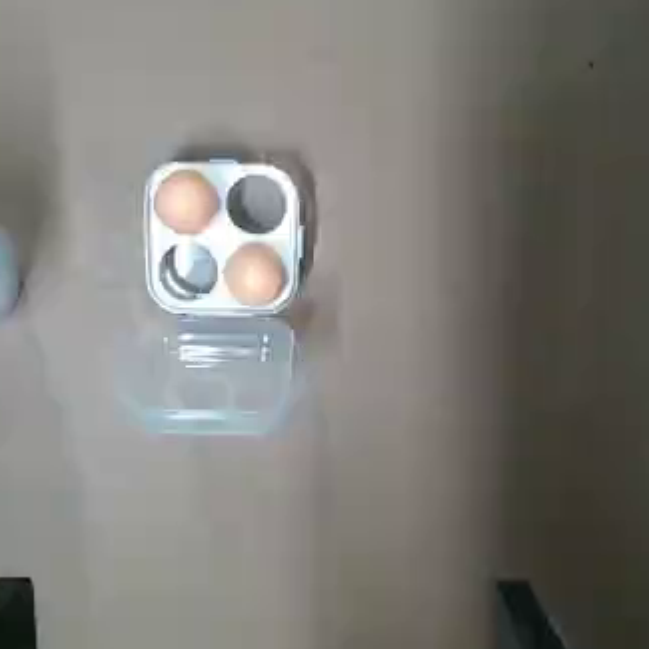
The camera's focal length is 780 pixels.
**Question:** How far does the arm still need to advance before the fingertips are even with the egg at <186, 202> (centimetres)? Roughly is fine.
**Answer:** Estimated 36 centimetres.

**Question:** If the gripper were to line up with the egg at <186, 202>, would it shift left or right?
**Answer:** Going by the photo, left.

